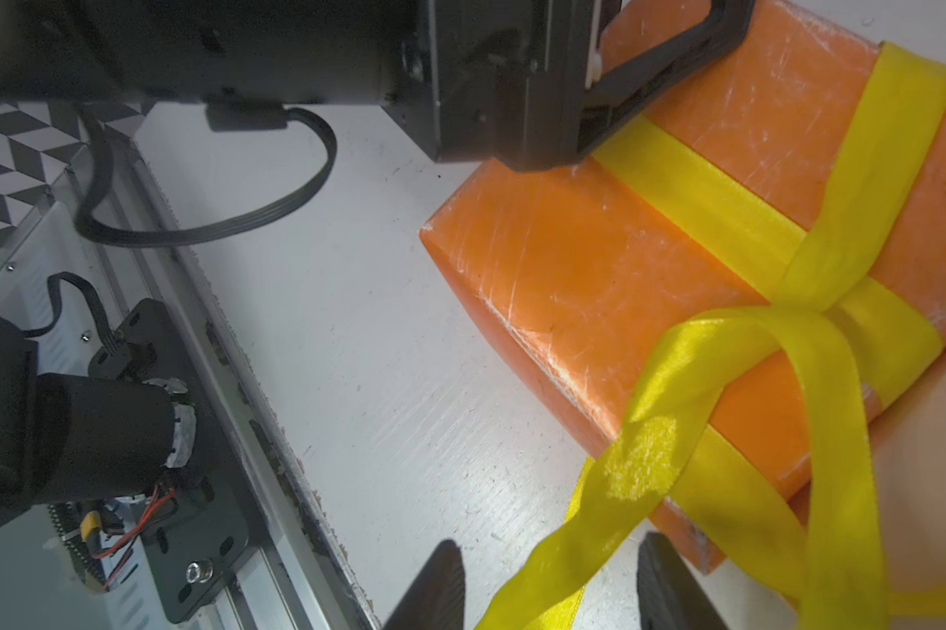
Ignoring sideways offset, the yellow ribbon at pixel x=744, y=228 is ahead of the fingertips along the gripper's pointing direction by 0.05 m.
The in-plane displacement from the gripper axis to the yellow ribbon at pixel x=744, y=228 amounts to 0.06 m right and 0.05 m up.
